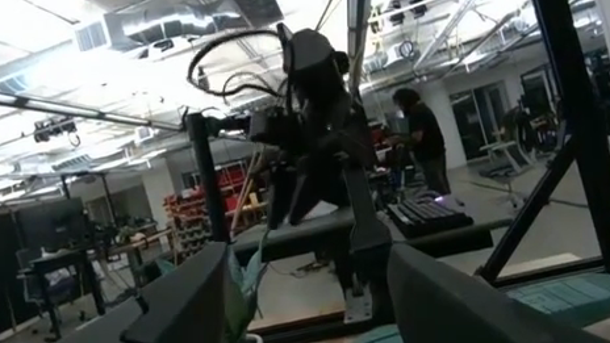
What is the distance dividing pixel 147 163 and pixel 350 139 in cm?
540.4

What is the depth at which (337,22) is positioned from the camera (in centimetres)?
443.5

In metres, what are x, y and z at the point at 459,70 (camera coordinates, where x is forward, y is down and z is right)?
(5.611, -1.280, 1.946)

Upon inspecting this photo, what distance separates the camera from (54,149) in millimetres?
5171

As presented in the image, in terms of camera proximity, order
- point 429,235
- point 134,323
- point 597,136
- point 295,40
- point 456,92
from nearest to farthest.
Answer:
1. point 134,323
2. point 295,40
3. point 597,136
4. point 429,235
5. point 456,92

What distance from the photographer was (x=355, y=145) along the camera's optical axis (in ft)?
1.55

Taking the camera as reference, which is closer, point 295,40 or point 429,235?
point 295,40

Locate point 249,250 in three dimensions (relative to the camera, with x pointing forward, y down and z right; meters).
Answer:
(1.173, 0.220, -0.157)

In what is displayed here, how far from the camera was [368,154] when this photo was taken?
478mm

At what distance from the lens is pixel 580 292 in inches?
22.66

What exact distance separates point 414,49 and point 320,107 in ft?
17.60

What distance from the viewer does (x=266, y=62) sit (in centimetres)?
527.1

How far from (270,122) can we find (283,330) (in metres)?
0.53

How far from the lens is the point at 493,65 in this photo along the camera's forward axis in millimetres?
5643

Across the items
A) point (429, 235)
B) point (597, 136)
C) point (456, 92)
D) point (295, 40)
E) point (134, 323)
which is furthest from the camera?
point (456, 92)

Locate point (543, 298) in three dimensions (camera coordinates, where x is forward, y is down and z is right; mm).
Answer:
(582, 170, 316)

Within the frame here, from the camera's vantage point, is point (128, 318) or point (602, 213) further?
point (602, 213)

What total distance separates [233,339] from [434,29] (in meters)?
5.57

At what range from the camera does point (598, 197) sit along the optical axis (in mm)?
738

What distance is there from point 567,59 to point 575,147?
14.5 cm

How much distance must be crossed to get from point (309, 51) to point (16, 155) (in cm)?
582.1

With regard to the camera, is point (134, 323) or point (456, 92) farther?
point (456, 92)

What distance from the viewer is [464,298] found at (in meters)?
0.08
